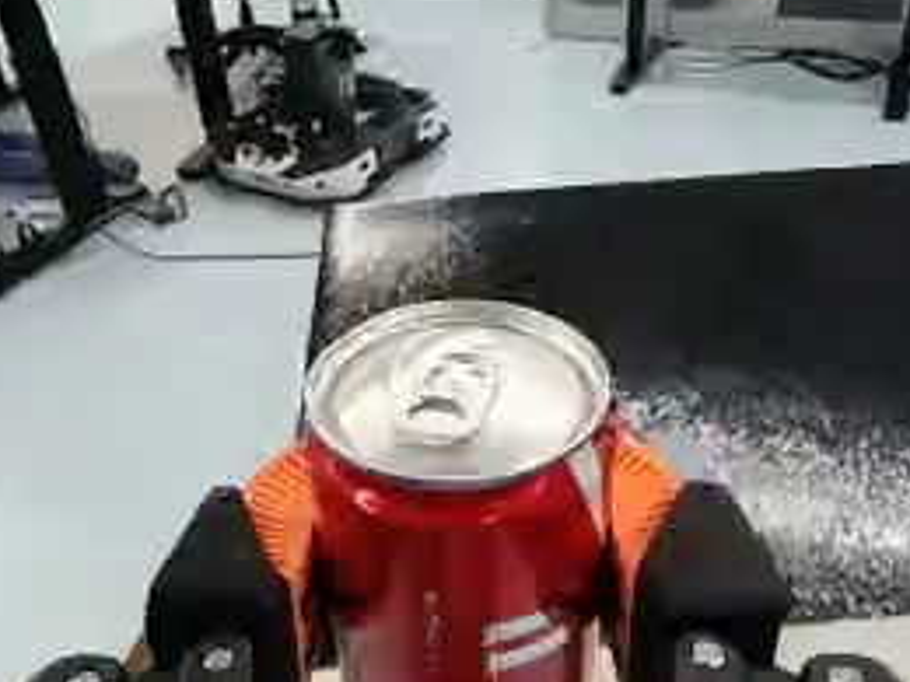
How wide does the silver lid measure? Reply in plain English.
The span of the silver lid from edge to edge is 5.2 cm.
